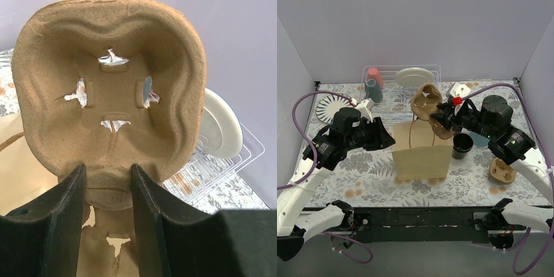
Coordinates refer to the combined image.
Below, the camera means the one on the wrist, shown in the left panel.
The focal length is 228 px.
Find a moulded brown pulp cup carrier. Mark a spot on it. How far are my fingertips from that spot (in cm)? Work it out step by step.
Where the fingertips would meet: pixel (108, 170), depth ≈ 14.9 cm
Moulded brown pulp cup carrier: pixel (108, 75), depth ≈ 15.8 cm
Forward = object depth - fingertip depth = 15.8 - 14.9 = 0.9 cm
Right of the fingertips ≈ -0.1 cm
Down from the fingertips ≈ -6.5 cm
Total distance = √(forward² + right² + down²) = √(0.9² + (-0.1)² + (-6.5)²) = 6.6 cm
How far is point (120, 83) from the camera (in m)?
0.16
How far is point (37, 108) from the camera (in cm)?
13.3
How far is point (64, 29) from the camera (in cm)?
11.7
